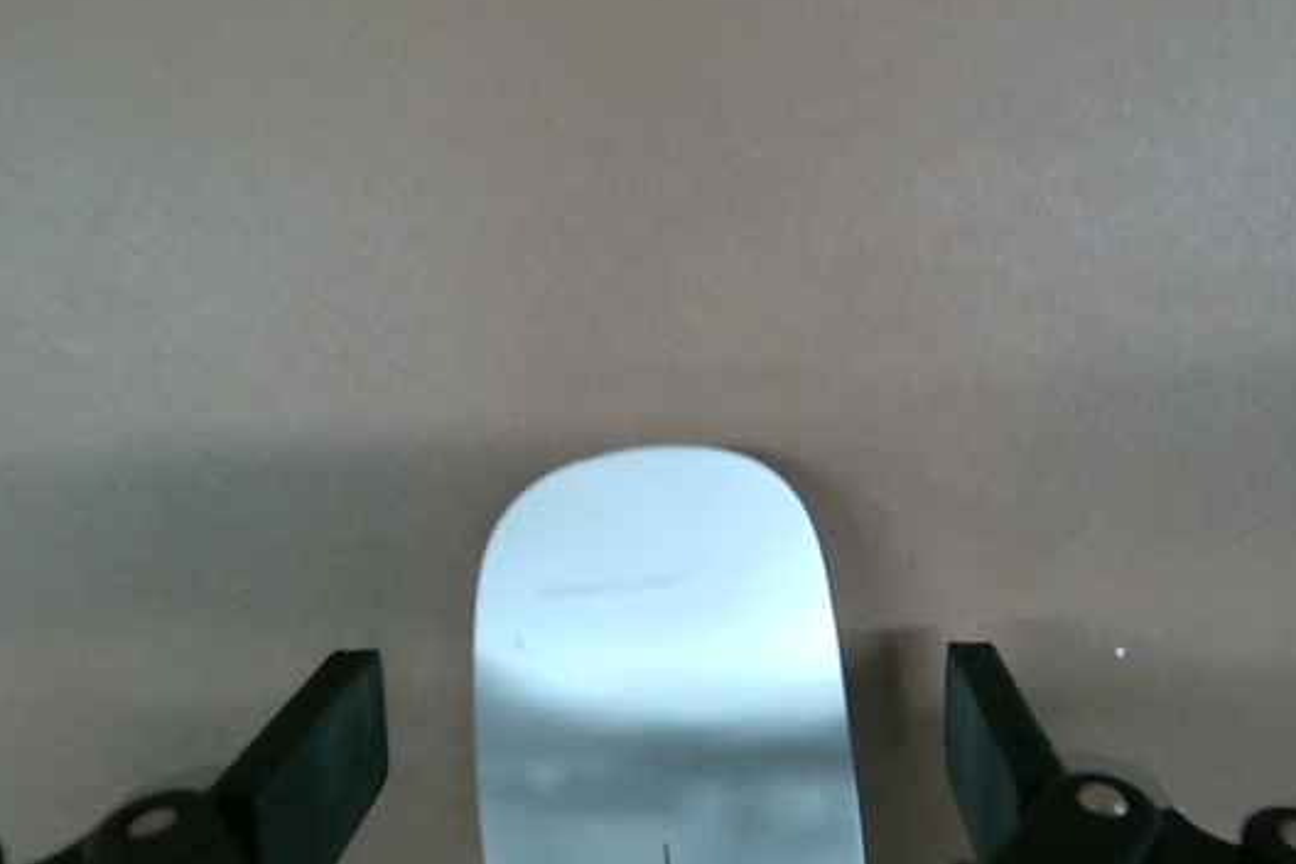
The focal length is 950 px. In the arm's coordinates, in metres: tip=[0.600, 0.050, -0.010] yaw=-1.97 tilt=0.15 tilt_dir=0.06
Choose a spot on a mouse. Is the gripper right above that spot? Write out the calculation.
Mouse: at (663, 676)
Going straight down, the gripper lands at: (669, 664)
Error right in the image ≈ 0.002 m
Error up in the image ≈ 0.004 m
Image right, in the arm's axes = (cos(yaw), sin(yaw)) = (cos(-1.97), sin(-1.97)) = (-0.389, -0.921)
Image up, in the arm's axes = (-sin(yaw), cos(yaw)) = (0.921, -0.389)
Move = error right · image right + error up · image up = 0.002 · (-0.389, -0.921) + 0.004 · (0.921, -0.389) = (0.003, -0.003) m
New position = tip + move = (0.600, 0.050) + (0.003, -0.003) = (0.603, 0.047) m
Length of the move = √(0.003² + (-0.003)²) = 0.004 m
Lined up (within 0.02 m)? 0.004 < 0.02, so yes
